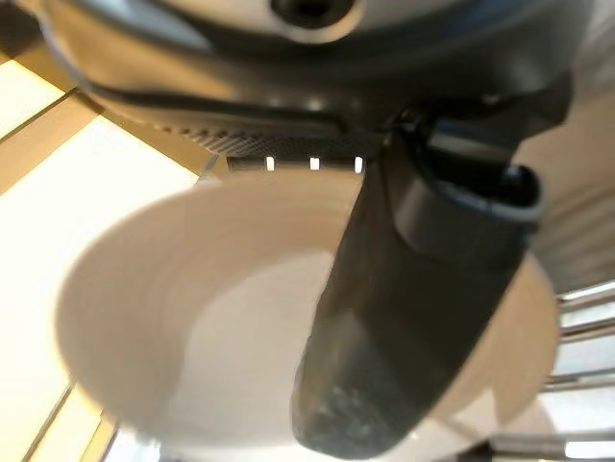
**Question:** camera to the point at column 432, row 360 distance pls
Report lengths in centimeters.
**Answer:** 6.2 cm.

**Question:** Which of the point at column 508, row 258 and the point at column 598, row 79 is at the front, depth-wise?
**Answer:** Should be the point at column 508, row 258.

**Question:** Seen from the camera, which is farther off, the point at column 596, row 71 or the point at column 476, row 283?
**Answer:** The point at column 596, row 71 is the farther one.

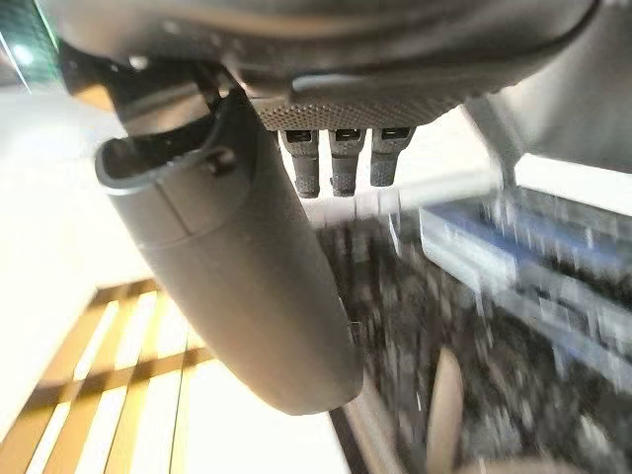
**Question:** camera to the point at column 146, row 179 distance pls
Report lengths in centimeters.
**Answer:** 4.6 cm.

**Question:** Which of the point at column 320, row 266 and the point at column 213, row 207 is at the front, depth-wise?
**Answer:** Should be the point at column 213, row 207.

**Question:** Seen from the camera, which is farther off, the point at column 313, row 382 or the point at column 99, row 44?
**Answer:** The point at column 313, row 382 is the farther one.

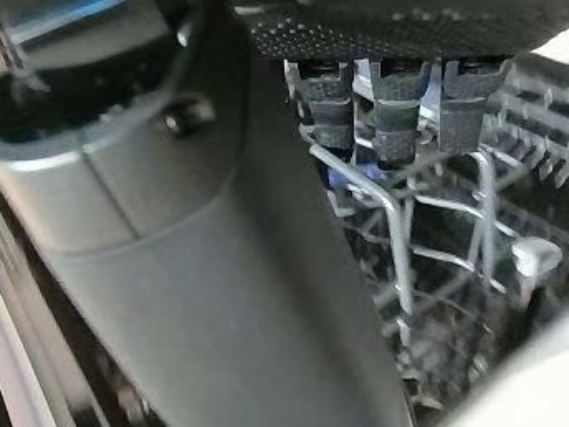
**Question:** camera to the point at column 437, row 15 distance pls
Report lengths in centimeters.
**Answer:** 6.7 cm.

